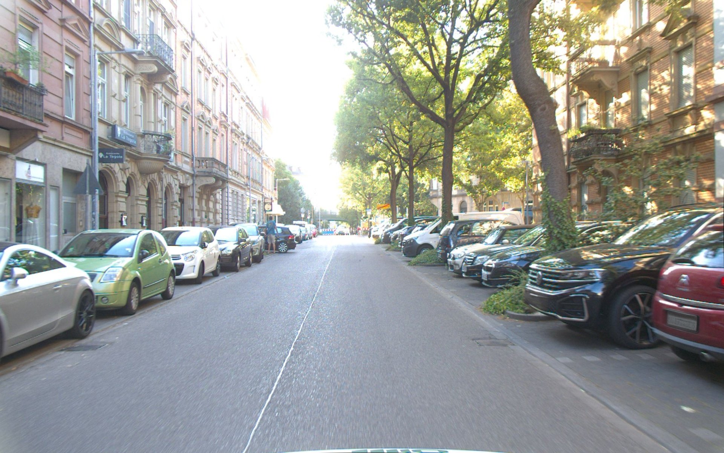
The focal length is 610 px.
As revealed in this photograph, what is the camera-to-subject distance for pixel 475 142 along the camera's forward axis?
1376 inches

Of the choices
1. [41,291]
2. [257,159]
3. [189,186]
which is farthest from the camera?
[257,159]

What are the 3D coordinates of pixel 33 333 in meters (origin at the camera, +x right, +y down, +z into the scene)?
(-3.89, 1.22, 7.09)

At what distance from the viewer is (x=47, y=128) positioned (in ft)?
53.9

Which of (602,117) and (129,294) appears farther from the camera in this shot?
(602,117)

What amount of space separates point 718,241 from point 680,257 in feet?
1.51

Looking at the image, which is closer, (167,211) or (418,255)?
(418,255)

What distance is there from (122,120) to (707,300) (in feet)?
78.3

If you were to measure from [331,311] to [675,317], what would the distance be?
19.9 feet

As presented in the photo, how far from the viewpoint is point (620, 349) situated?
7.29 meters

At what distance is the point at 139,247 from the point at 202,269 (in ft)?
18.0

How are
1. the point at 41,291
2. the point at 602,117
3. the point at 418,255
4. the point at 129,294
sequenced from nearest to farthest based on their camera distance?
1. the point at 41,291
2. the point at 129,294
3. the point at 418,255
4. the point at 602,117

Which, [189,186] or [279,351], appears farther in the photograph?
[189,186]

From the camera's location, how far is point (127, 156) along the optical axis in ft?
83.0

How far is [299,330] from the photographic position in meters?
8.89

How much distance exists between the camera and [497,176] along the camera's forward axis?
4406 centimetres

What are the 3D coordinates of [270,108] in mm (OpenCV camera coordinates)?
(-12132, -13521, 75935)

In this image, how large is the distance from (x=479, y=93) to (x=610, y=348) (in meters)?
13.6

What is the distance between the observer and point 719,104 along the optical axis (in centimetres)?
1738

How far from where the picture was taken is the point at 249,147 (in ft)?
188

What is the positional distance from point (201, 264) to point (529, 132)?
30327 millimetres

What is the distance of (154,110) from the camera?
29.4 metres

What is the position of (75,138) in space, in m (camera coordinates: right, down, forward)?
(-9.88, -2.70, 20.56)
